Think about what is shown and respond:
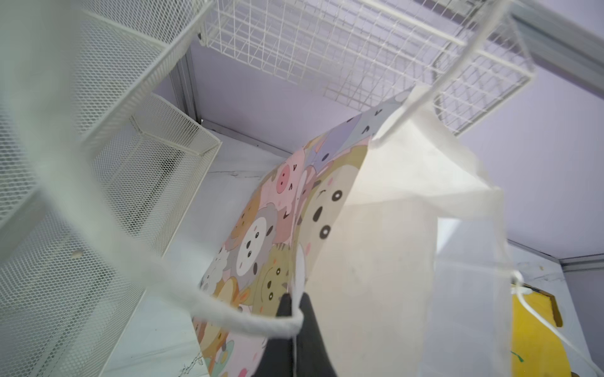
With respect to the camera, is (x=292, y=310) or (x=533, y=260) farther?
(x=533, y=260)

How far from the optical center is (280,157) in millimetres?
540

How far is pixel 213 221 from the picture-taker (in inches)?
17.18

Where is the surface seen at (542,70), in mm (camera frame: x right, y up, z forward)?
(335, 147, 289)

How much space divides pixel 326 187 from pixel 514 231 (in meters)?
0.79

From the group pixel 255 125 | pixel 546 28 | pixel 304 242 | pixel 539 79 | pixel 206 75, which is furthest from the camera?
pixel 255 125

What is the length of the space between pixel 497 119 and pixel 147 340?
26.31 inches

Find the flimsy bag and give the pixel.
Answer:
(376, 261)

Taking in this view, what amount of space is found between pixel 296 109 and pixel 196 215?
29.4cm

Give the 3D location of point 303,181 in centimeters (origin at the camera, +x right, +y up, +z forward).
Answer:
(0.4, 0.2, 14.1)

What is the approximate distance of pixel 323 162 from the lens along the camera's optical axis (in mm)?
131

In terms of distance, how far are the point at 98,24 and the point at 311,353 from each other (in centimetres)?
26.8

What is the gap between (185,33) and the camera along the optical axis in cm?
13.3

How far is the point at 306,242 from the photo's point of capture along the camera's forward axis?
0.10 metres

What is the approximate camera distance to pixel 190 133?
12.05 inches

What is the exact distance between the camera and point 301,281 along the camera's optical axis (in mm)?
86

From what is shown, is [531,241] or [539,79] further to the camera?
[531,241]

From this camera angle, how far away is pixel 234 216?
1.481 ft
